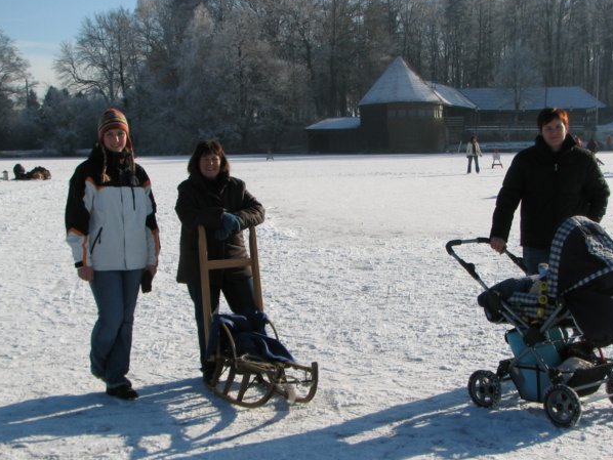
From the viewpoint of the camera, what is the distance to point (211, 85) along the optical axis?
61010mm

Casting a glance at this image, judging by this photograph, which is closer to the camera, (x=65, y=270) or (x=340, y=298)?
(x=340, y=298)

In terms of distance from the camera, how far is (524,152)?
4348mm

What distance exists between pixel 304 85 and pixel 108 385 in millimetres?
61542

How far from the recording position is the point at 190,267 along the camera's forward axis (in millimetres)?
4484

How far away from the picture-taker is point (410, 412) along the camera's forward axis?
3970mm

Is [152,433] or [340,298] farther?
[340,298]

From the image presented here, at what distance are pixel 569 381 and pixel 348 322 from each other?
257cm

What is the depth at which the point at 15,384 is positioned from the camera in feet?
15.0

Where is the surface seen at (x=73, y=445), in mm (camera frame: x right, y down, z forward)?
(-1223, 1129, 3626)

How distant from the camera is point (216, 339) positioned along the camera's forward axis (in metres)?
4.17

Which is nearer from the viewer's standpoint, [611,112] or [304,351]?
[304,351]

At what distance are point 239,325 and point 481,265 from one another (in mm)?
4689

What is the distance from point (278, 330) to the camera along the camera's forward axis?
576 centimetres

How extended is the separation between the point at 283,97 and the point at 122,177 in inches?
2326

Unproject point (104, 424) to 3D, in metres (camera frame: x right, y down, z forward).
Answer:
(-1.14, 1.10, 3.89)

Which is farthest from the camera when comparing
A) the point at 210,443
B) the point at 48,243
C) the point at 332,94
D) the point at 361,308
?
the point at 332,94

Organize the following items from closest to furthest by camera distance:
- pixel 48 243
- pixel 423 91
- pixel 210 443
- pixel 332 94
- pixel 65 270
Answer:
pixel 210 443 → pixel 65 270 → pixel 48 243 → pixel 423 91 → pixel 332 94

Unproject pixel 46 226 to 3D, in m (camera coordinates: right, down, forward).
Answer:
(-4.83, -0.06, 12.87)

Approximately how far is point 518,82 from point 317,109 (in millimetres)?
19678

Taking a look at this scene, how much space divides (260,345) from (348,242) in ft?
20.9

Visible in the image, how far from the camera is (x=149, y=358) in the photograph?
511 cm

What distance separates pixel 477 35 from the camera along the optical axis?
77453mm
